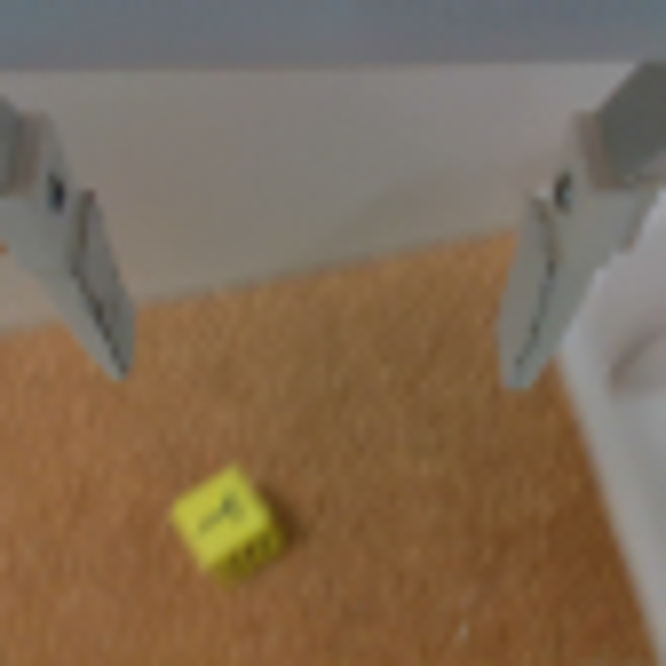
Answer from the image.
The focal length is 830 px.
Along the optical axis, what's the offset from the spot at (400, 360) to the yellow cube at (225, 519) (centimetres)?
-6.7 cm

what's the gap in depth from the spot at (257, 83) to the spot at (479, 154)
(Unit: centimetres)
5.7 cm

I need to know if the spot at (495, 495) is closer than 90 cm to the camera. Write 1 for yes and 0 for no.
1

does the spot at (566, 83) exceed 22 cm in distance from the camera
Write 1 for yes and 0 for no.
1

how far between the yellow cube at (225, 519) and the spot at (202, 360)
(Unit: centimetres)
11.0 cm

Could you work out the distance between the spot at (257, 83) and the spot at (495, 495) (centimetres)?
21.9 cm

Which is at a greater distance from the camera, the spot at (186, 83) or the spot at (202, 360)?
the spot at (202, 360)

